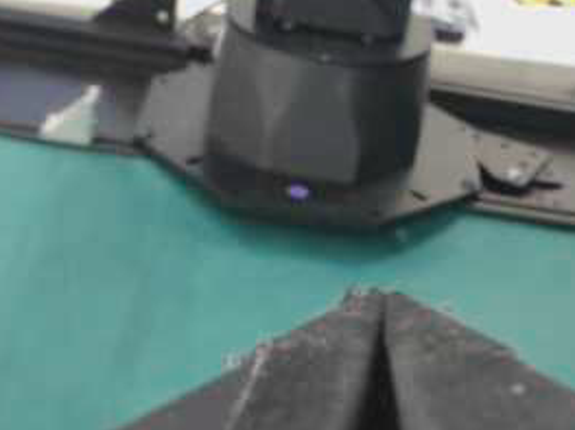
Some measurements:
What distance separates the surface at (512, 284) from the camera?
around 29.5 inches
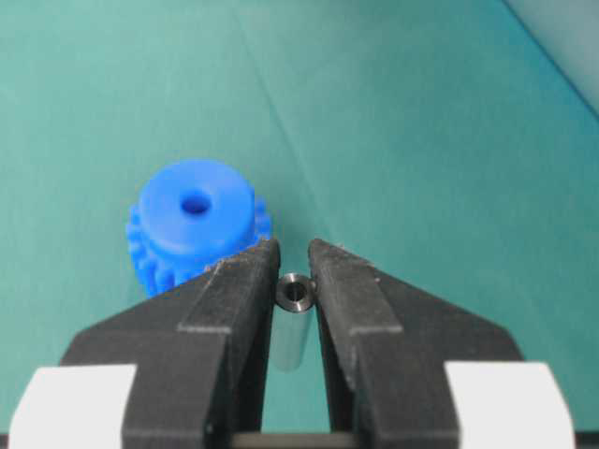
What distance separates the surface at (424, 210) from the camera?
around 12.7 inches
